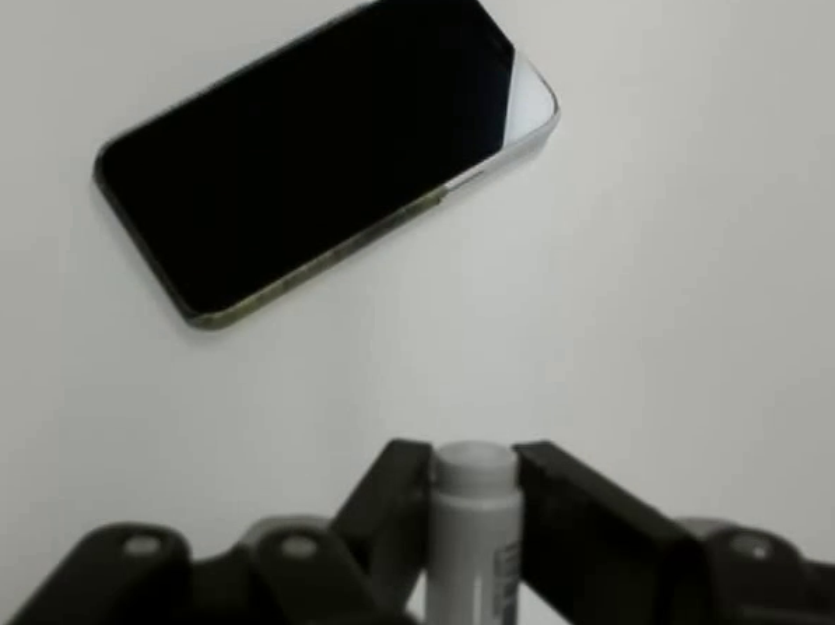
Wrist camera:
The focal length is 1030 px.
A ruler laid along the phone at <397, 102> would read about 148 mm.
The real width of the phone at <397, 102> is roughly 75 mm.
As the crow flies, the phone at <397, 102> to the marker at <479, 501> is 227 mm.
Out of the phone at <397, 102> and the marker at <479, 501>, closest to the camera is the marker.
